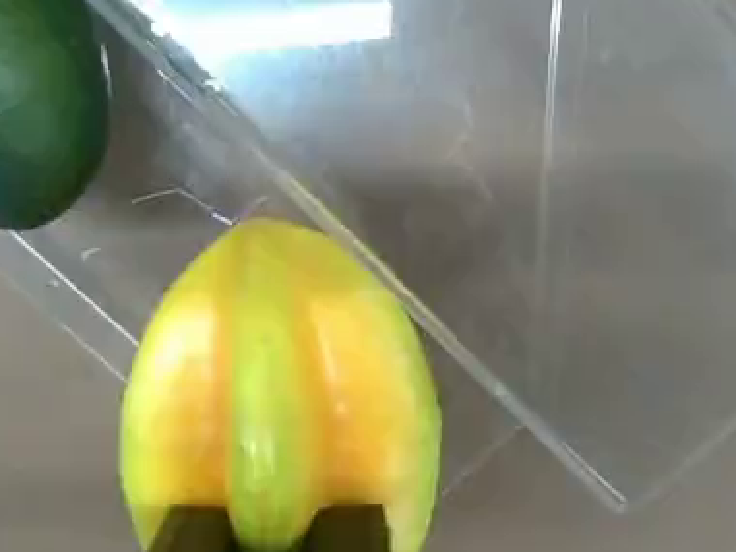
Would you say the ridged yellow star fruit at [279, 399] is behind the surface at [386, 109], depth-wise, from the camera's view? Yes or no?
no

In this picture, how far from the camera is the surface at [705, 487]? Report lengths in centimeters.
25.9 cm

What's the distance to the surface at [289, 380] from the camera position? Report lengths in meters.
0.146 m

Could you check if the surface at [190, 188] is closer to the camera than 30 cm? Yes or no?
yes

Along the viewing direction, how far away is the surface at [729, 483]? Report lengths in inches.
10.2 in

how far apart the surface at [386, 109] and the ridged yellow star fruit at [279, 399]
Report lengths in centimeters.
11.6 cm

